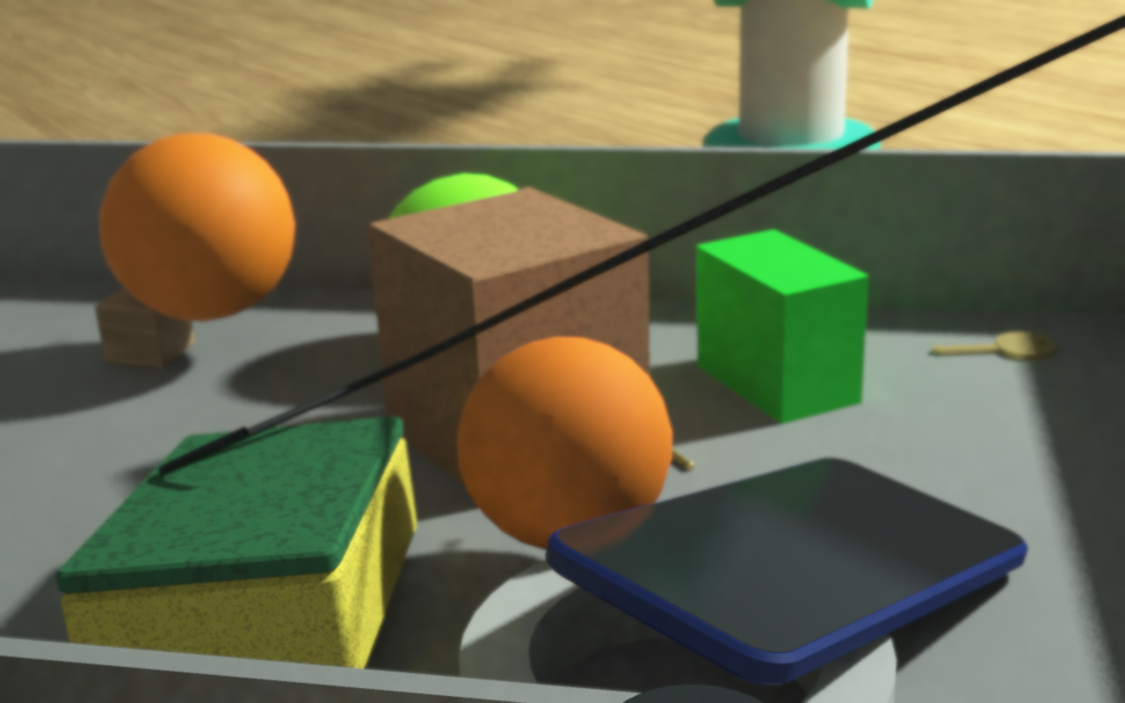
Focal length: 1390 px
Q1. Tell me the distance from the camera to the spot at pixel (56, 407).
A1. 0.569 m.

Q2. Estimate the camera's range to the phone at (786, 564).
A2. Depth: 0.366 m.

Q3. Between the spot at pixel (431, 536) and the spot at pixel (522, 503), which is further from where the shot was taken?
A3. The spot at pixel (431, 536), by depth.

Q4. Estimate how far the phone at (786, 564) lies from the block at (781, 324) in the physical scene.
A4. That's roughly 0.162 m.

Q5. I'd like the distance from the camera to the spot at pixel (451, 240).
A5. Close to 0.483 m.

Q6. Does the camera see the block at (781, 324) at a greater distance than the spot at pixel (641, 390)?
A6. yes

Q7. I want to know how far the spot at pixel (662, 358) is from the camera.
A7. Estimated at 0.589 m.

